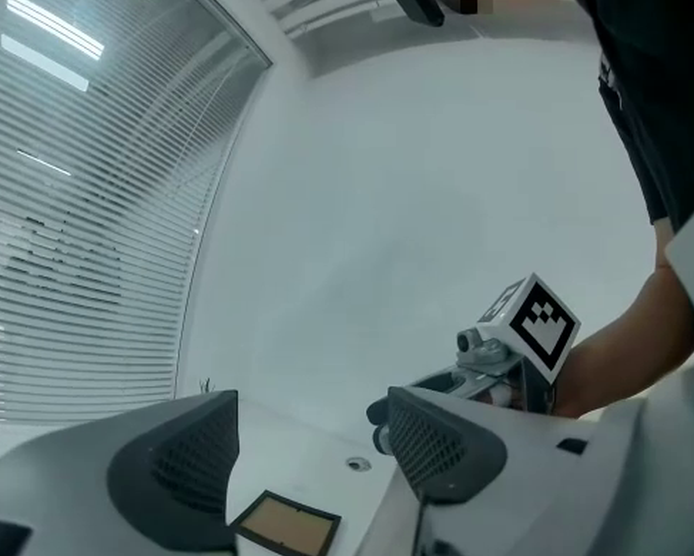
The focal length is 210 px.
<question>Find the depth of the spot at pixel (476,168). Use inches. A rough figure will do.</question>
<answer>27</answer>
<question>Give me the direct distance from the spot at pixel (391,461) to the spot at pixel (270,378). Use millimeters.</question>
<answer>534</answer>
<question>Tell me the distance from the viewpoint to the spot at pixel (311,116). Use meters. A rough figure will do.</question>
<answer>1.07</answer>
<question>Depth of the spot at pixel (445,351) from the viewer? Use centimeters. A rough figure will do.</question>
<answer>59</answer>
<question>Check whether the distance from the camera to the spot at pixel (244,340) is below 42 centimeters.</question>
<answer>No.</answer>
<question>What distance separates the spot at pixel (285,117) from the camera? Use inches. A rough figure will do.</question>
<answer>41</answer>
